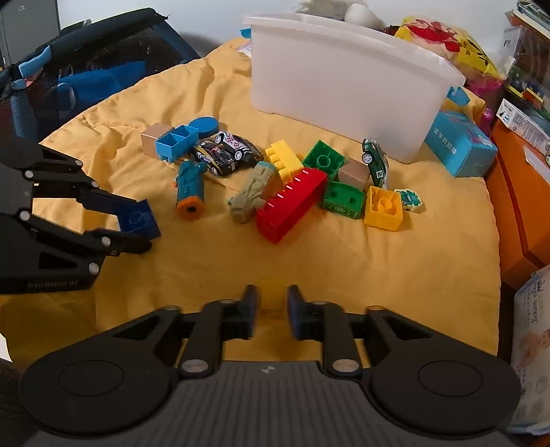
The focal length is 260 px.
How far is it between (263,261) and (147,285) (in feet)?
0.291

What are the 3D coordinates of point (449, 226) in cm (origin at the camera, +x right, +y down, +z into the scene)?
(18.4, -0.5, 21.9)

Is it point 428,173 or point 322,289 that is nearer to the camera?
point 322,289

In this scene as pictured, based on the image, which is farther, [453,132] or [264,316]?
[453,132]

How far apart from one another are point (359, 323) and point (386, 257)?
12.7cm

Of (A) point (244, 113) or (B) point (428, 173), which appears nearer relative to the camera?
(B) point (428, 173)

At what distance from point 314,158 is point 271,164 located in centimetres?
4.0

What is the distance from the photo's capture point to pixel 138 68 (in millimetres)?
529

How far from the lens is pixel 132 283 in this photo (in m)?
0.168

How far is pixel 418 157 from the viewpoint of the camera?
0.962ft

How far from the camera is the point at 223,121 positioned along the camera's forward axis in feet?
1.007

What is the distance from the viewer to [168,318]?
78 mm

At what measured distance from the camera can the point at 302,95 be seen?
0.926 feet

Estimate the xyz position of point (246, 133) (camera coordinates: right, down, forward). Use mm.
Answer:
(-30, -115, 289)

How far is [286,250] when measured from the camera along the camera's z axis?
0.197 m

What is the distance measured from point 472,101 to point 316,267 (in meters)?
0.391

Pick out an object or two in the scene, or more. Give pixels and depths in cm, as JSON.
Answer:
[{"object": "white bin", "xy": [344, 86], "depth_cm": 24.9}]

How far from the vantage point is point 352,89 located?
24.7 centimetres
